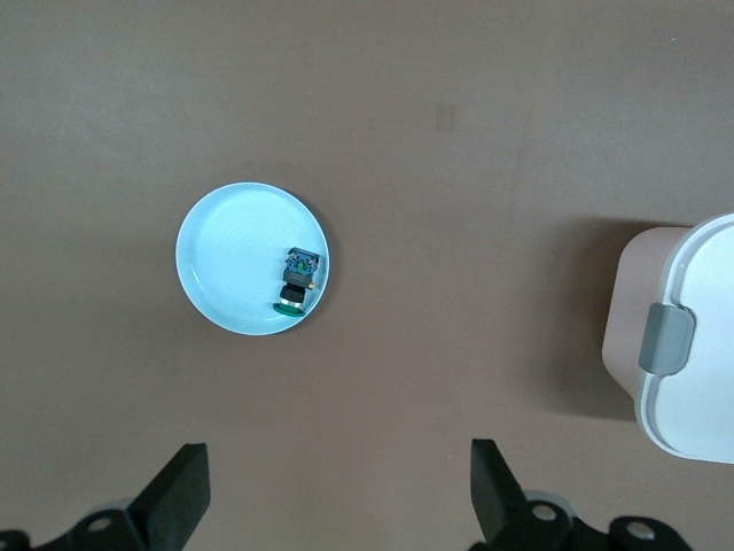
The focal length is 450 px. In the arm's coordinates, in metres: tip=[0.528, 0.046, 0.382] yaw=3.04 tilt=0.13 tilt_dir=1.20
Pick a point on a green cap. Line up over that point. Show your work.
Green cap: at (298, 280)
Spot straight below the gripper: (372, 265)
Error right in the picture ≈ -0.085 m
Error up in the picture ≈ -0.011 m
Picture right, in the arm's axes = (cos(yaw), sin(yaw)) = (cos(3.04), sin(3.04)) = (-0.995, 0.101)
Picture up, in the arm's axes = (-sin(yaw), cos(yaw)) = (-0.101, -0.995)
Move = error right × picture right + error up × picture up = -0.085 × (-0.995, 0.101) + (-0.011) × (-0.101, -0.995) = (0.086, 0.002) m
Goal = tip + move = (0.528, 0.046) + (0.086, 0.002) = (0.614, 0.048) m
Distance to move = √(0.086² + 0.002²) = 0.086 m
Already lined up (within 0.02 m)? 0.086 ≥ 0.02, so no
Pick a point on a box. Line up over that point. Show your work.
Box: at (688, 344)
Spot straight below the gripper: (372, 265)
Error right in the picture ≈ 0.284 m
Error up in the picture ≈ -0.047 m
Picture right, in the arm's axes = (cos(yaw), sin(yaw)) = (cos(3.04), sin(3.04)) = (-0.995, 0.101)
Picture up, in the arm's axes = (-sin(yaw), cos(yaw)) = (-0.101, -0.995)
Move = error right × picture right + error up × picture up = 0.284 × (-0.995, 0.101) + (-0.047) × (-0.101, -0.995) = (-0.278, 0.075) m
Goal = tip + move = (0.528, 0.046) + (-0.278, 0.075) = (0.250, 0.121) m
Distance to move = √((-0.278)² + 0.075²) = 0.288 m
Already lined up (within 0.02 m)? 0.288 ≥ 0.02, so no
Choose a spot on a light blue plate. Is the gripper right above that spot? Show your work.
Light blue plate: at (224, 263)
Spot straight below the gripper: (372, 265)
Error right in the picture ≈ -0.182 m
Error up in the picture ≈ 0.006 m
Picture right, in the arm's axes = (cos(yaw), sin(yaw)) = (cos(3.04), sin(3.04)) = (-0.995, 0.101)
Picture up, in the arm's axes = (-sin(yaw), cos(yaw)) = (-0.101, -0.995)
Move = error right × picture right + error up × picture up = -0.182 × (-0.995, 0.101) + 0.006 × (-0.101, -0.995) = (0.180, -0.024) m
Goal = tip + move = (0.528, 0.046) + (0.180, -0.024) = (0.708, 0.022) m
Distance to move = √(0.180² + (-0.024)²) = 0.182 m
Lined up (within 0.02 m)? 0.182 ≥ 0.02, so no
